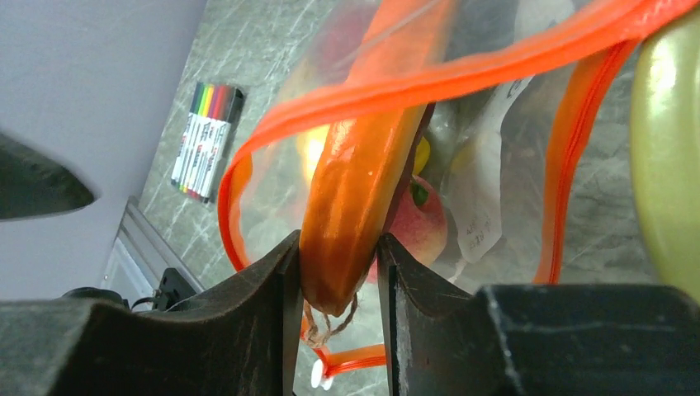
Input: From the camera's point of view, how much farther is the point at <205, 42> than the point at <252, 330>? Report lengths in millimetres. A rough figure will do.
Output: 435 millimetres
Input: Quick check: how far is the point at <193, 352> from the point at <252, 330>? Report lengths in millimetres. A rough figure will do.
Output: 25 millimetres
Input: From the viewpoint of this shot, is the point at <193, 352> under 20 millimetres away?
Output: Nope
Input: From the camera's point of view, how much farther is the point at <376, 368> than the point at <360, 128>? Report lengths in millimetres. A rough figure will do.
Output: 148 millimetres
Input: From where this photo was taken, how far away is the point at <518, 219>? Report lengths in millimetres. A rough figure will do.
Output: 222 millimetres
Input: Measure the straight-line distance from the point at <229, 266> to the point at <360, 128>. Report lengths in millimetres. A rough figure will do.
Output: 325 millimetres
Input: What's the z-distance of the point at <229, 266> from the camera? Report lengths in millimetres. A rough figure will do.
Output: 393 millimetres
